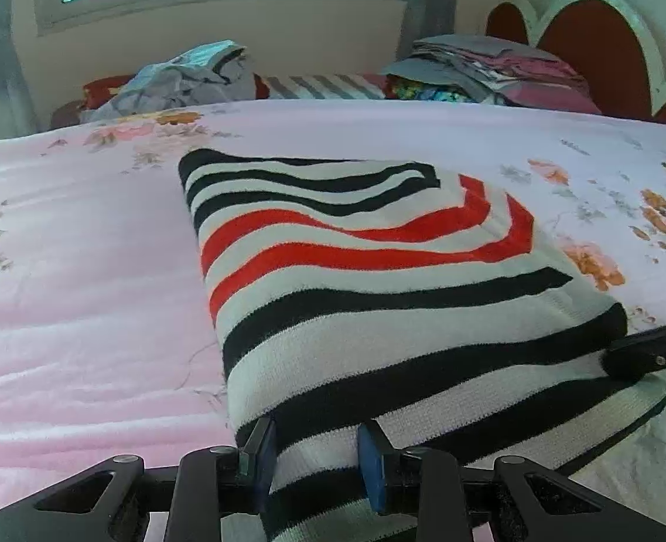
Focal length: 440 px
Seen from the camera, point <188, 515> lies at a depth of 68 millimetres.
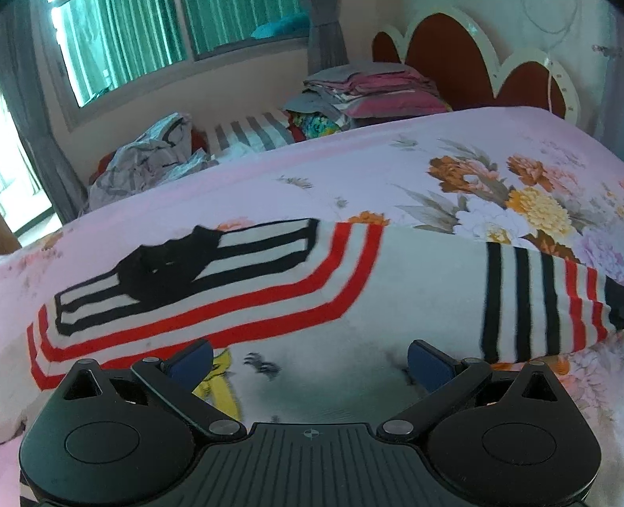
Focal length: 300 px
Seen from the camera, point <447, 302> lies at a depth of 262 millimetres.
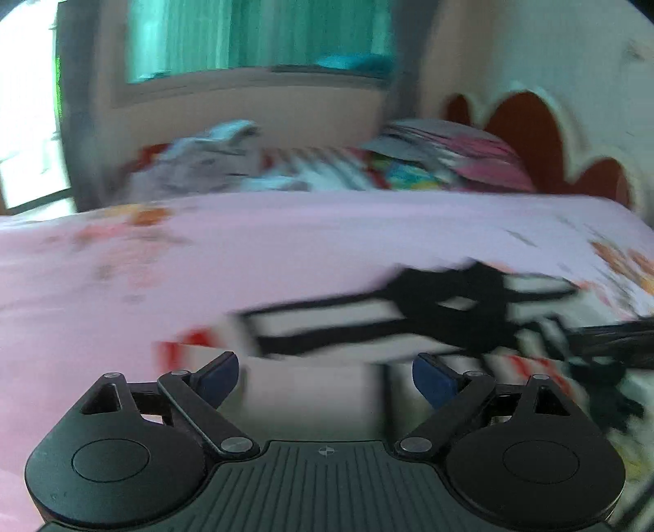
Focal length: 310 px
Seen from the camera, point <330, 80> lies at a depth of 1456 millimetres.
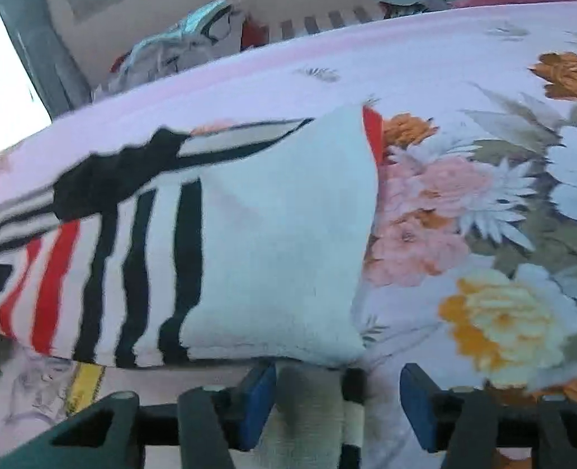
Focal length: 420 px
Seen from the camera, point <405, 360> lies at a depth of 168 millimetres.
